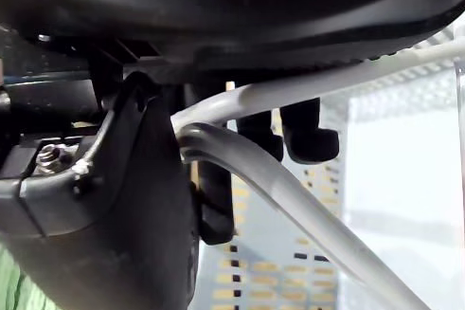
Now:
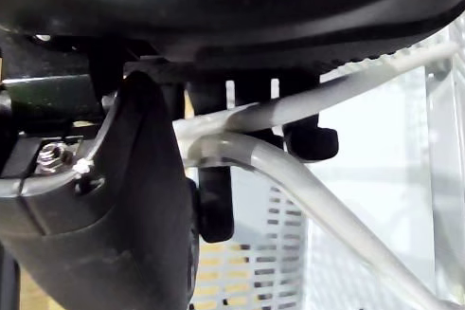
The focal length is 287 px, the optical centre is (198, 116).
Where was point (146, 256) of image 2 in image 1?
on the gripper
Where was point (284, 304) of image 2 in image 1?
out of view
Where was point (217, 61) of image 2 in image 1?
on the gripper
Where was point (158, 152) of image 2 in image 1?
on the gripper
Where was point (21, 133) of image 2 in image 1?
on the gripper
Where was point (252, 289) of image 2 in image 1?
out of view
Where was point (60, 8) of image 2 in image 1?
on the gripper
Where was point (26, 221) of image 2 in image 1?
on the gripper
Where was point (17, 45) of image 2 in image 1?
on the gripper
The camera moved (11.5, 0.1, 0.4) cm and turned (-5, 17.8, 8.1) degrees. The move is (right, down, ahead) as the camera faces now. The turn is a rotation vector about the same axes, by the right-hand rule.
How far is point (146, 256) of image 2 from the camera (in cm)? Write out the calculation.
Match in image 1: it moves with the camera, so can't triangulate
Depth by eye ≈ 6.4 cm
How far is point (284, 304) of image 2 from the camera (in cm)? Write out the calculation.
Match in image 1: out of view, so can't triangulate
Depth by eye ≈ 30.1 cm
